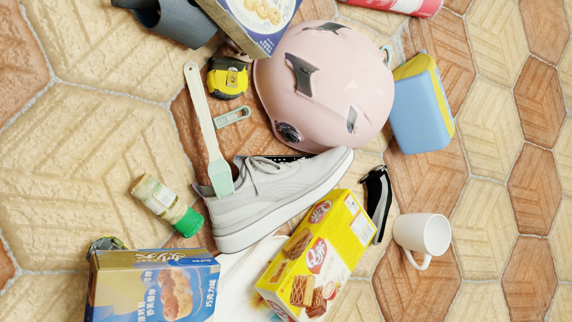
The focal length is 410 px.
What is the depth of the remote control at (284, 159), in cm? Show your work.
Edges: (251, 156), (317, 155)
Real span parallel to the image plane ≈ 11.1 cm
Span in pixels = √((317 − 251)² + (156 − 155)²) = 66 px
Depth = focal length × real span / span in pixels = 410 × 11.1 / 66 = 69.0 cm
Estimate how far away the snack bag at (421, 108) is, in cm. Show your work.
Edges: (408, 60), (436, 150)
Real span parallel to the image plane ≈ 19.5 cm
Span in pixels = √((436 − 408)² + (150 − 60)²) = 94 px
Depth = focal length × real span / span in pixels = 410 × 19.5 / 94 = 85.1 cm
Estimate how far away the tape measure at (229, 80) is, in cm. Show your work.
Edges: (227, 57), (227, 100)
Real span parallel to the image plane ≈ 6.8 cm
Span in pixels = 100 − 57 = 43 px
Depth = focal length × real span / span in pixels = 410 × 6.8 / 43 = 64.8 cm
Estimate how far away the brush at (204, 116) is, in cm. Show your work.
Edges: (185, 63), (226, 195)
Real span parallel to the image plane ≈ 20.7 cm
Span in pixels = √((226 − 185)² + (195 − 63)²) = 138 px
Depth = focal length × real span / span in pixels = 410 × 20.7 / 138 = 61.5 cm
